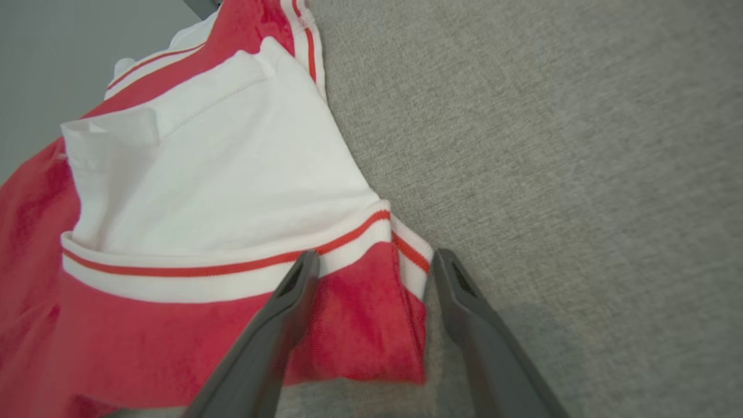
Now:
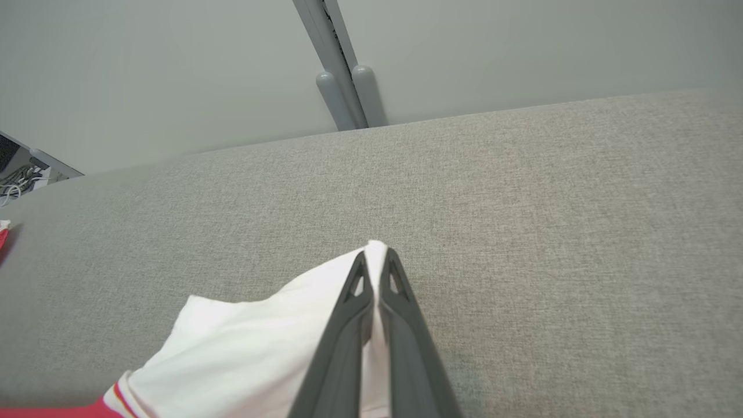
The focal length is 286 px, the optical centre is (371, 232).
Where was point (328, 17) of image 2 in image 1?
out of view
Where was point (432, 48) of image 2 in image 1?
out of view
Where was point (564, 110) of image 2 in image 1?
out of view
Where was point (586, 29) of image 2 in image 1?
out of view
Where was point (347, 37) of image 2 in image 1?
out of view
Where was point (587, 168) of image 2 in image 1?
out of view
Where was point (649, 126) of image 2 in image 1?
out of view
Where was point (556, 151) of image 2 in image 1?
out of view
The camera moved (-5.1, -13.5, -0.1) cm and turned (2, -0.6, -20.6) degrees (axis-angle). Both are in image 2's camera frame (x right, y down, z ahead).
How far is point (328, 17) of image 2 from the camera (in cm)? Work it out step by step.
In image 1: out of view, so can't triangulate
Estimated depth: about 44.1 cm
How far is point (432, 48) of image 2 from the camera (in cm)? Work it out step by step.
In image 1: out of view, so can't triangulate
Estimated depth: about 45.3 cm
